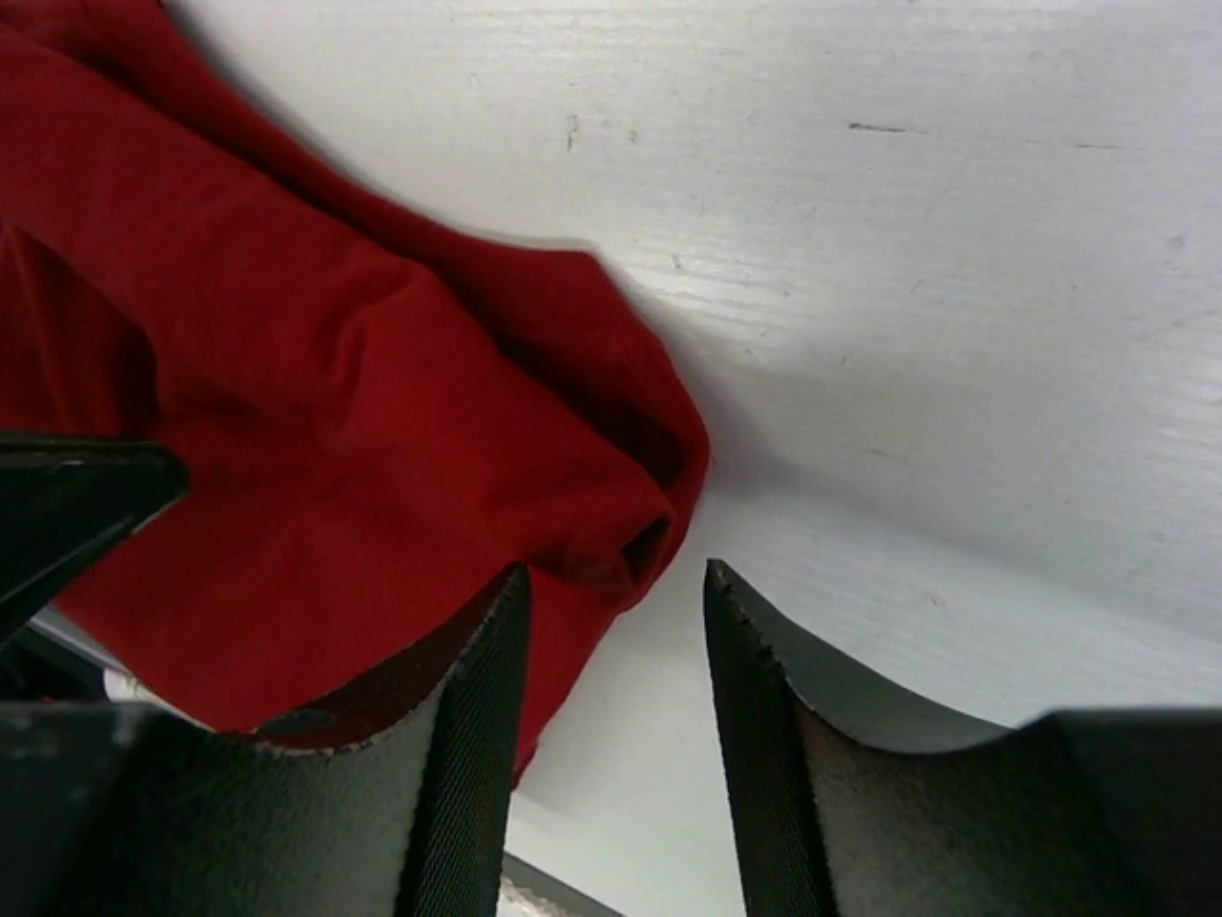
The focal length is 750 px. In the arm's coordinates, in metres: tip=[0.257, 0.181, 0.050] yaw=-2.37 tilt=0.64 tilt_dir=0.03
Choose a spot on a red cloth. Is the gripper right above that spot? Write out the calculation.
Red cloth: pixel (405, 405)
Where the gripper would land: (673, 507)
Gap right in the picture ≈ -0.063 m
Gap up in the picture ≈ 0.017 m
Picture right, in the arm's axes = (cos(yaw), sin(yaw)) = (cos(-2.37), sin(-2.37)) = (-0.717, -0.697)
Picture up, in the arm's axes = (-sin(yaw), cos(yaw)) = (0.697, -0.717)
Move = gap right · picture right + gap up · picture up = -0.063 · (-0.717, -0.697) + 0.017 · (0.697, -0.717) = (0.057, 0.032) m
New position = tip + move = (0.257, 0.181) + (0.057, 0.032) = (0.314, 0.213) m
Distance to move = √(0.057² + 0.032²) = 0.065 m
Lined up (within 0.02 m)? 0.065 ≥ 0.02, so no
